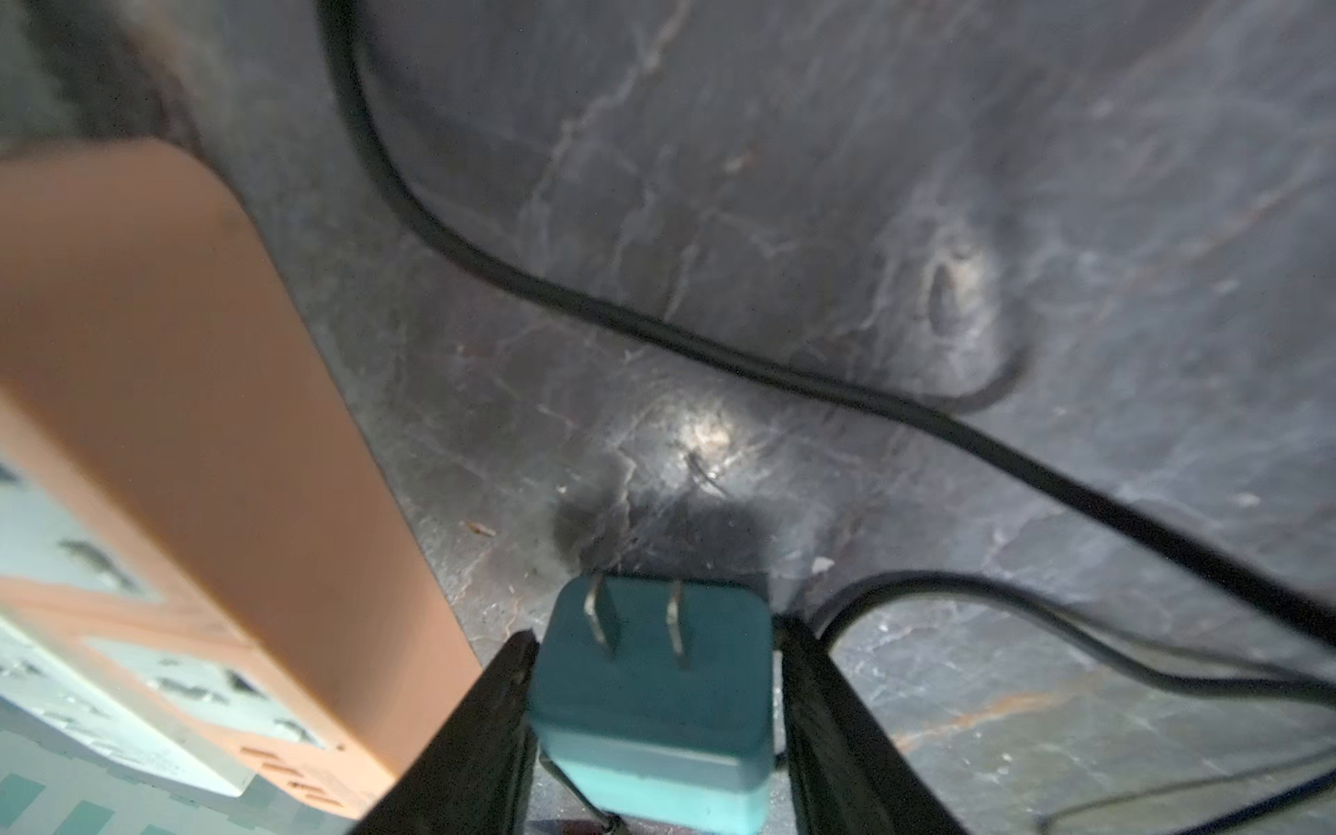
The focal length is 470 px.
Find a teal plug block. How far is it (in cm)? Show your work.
Location: (651, 711)
Endpoints: (529, 693), (772, 714)
Size in pixels = sqrt((772 - 529)**2 + (714 - 693)**2) = 244 px
Physical size ~ 4.1 cm
Distance from the camera = focal length * physical size / size in pixels = 470 * 4.1 / 244 = 7.9 cm
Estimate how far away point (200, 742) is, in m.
0.130
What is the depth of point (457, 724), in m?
0.069
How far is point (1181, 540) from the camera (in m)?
0.065
